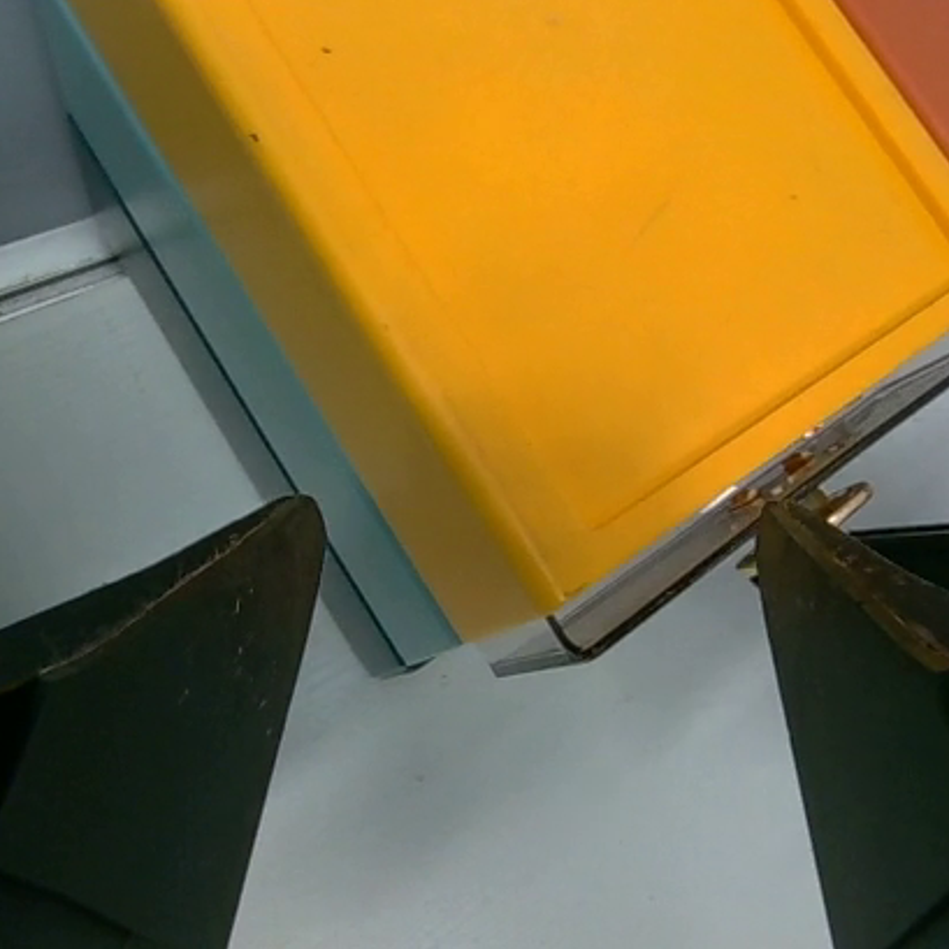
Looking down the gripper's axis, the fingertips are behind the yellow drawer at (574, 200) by 82 mm.
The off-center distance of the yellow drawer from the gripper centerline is 6 mm to the right.
